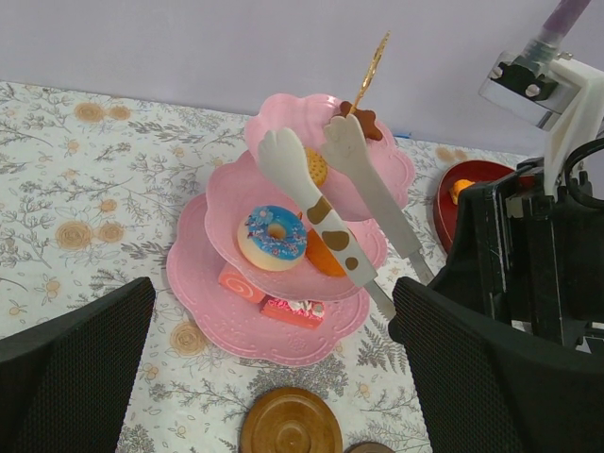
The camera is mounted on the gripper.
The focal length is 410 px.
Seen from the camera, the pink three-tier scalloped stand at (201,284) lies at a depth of 46.9 cm.
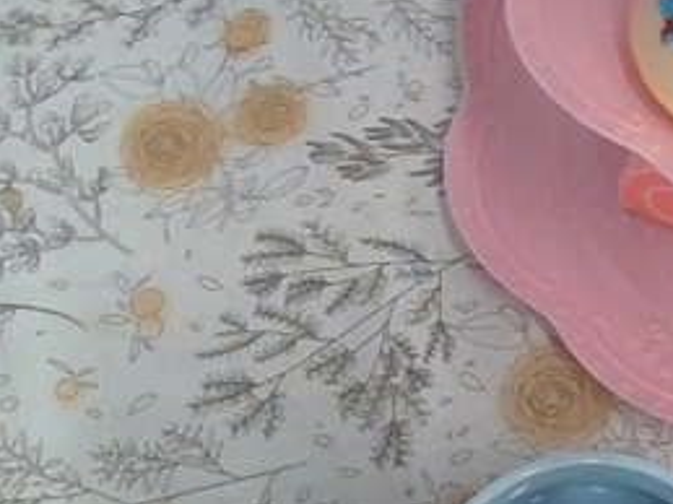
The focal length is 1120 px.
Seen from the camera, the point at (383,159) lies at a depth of 44.1 cm.
